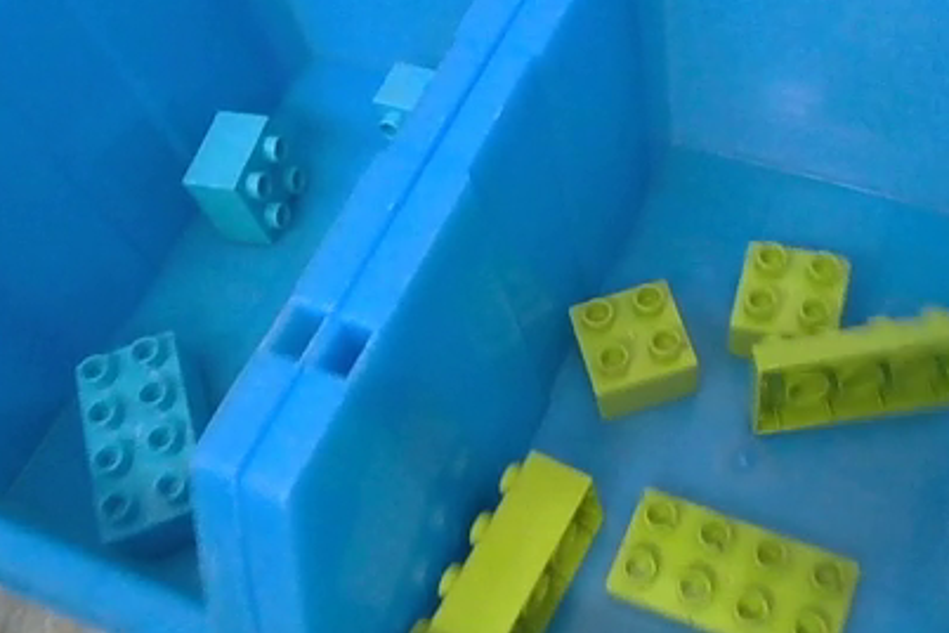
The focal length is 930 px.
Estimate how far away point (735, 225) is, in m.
0.32
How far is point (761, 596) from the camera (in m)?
0.25
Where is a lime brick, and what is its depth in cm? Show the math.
Pixel: (697, 568)
Endpoints: (624, 540), (843, 621)
Span in pixels = √((843 − 624)² + (621 − 540)²) = 233 px
Real span ≈ 6.3 cm
Distance = focal length × real span / span in pixels = 930 × 6.3 / 233 = 25.1 cm
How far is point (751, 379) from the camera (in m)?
0.27
